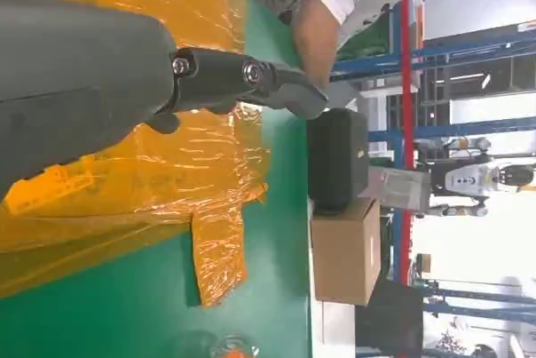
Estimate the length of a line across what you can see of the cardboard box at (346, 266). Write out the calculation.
True size ≈ 21.3 cm
Edge pixels: (346, 210), (346, 303)
Size in pixels = 303 - 210 = 93 px
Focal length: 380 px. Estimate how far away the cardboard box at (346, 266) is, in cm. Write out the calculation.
Distance = focal length × true size / size in pixels = 380 × 21.3 / 93 = 87.0 cm
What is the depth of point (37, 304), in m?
0.275
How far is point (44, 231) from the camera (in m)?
0.273
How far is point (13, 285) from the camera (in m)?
0.259
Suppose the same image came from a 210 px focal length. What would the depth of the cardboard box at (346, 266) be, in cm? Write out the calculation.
Distance = focal length × true size / size in pixels = 210 × 21.3 / 93 = 48.1 cm
